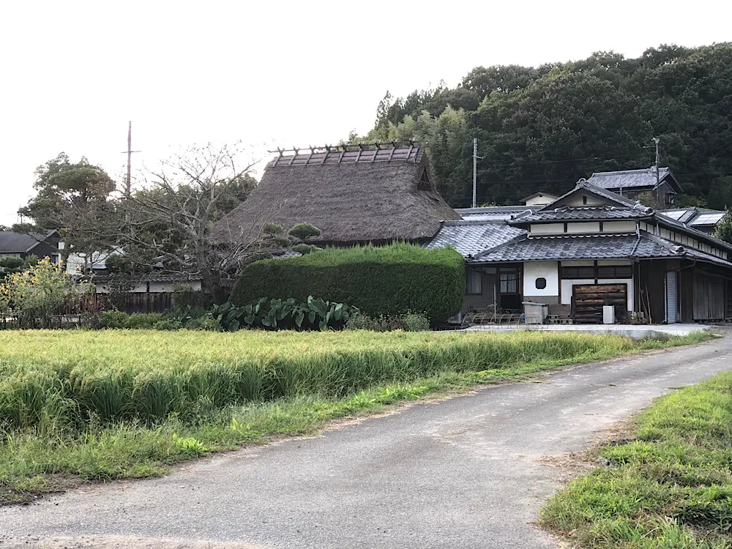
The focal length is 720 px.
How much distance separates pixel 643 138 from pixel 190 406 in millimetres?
46035

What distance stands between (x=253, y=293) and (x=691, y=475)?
1758 cm

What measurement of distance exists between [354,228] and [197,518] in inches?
894

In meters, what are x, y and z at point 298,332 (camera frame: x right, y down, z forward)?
(-1.49, 1.28, 15.80)

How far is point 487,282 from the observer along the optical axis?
25.3 m

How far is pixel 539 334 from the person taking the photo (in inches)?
578

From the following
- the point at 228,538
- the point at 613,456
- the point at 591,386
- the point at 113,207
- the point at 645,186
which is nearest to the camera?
the point at 228,538

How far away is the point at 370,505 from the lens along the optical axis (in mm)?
4410

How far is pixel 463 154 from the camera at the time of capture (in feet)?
163

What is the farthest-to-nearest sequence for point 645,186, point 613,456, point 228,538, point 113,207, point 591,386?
point 645,186 → point 113,207 → point 591,386 → point 613,456 → point 228,538

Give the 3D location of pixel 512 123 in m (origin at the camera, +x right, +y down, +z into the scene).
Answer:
(9.73, -10.02, 47.53)

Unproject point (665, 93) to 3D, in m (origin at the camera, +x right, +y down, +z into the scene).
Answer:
(20.39, -12.35, 48.88)

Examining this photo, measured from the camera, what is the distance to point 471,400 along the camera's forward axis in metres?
8.72

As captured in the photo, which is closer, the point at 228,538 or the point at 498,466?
the point at 228,538

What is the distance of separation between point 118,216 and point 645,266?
16146mm

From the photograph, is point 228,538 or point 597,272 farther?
point 597,272

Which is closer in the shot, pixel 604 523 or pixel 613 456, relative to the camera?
pixel 604 523

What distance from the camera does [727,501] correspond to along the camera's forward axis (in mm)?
4117

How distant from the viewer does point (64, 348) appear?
976cm

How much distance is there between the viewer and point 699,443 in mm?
5699

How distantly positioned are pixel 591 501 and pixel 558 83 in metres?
45.6

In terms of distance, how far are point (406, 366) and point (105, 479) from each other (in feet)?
19.2

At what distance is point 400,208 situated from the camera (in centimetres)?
2694
